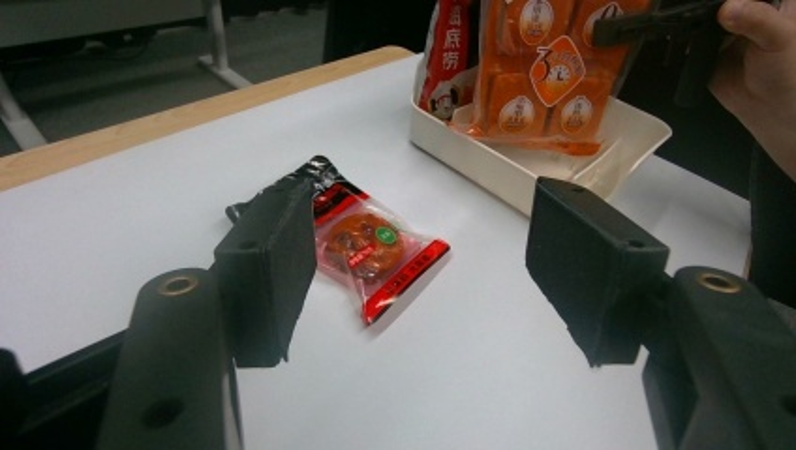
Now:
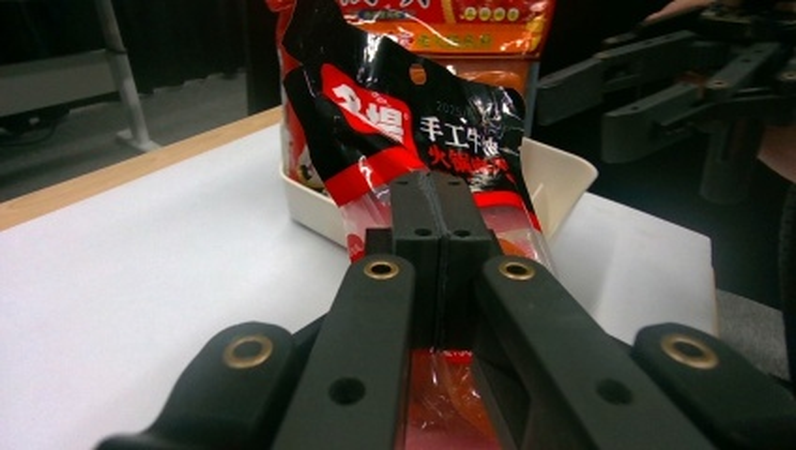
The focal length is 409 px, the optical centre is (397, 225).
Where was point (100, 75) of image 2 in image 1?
[191, 1]
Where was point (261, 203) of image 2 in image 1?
[384, 127]
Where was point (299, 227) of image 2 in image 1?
[416, 150]
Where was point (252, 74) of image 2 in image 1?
[333, 11]
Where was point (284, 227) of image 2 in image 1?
[403, 149]
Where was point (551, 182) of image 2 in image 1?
[629, 137]
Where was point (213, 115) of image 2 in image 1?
[284, 49]
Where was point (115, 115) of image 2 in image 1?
[197, 40]
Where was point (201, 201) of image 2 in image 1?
[338, 120]
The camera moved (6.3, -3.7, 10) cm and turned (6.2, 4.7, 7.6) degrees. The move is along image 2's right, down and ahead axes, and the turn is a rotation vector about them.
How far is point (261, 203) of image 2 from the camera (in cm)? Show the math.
In image 1: (384, 127)
Lens distortion: small
Without the rotation = (384, 127) rotated by (-6.2, -4.7, -7.6) degrees = (341, 177)
Disparity in x = 341 − 261 = 80 px
Pixels from centre = 341 − 397 = -56 px
Depth = (focal length × move right − pixels from centre × move ahead) ÷ disparity = (409 × 6.3 − (-56) × 10) ÷ 80 = (2576.7 − (-560)) ÷ 80 = 3136.7 ÷ 80 = 39.2 cm
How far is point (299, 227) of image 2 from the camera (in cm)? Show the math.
In image 1: (416, 150)
Lens distortion: small
Without the rotation = (416, 150) rotated by (-6.2, -4.7, -7.6) degrees = (375, 195)
Disparity in x = 375 − 299 = 76 px
Pixels from centre = 375 − 397 = -22 px
Depth = (focal length × move right − pixels from centre × move ahead) ÷ disparity = (409 × 6.3 − (-22) × 10) ÷ 76 = (2576.7 − (-220)) ÷ 76 = 2796.7 ÷ 76 = 36.8 cm
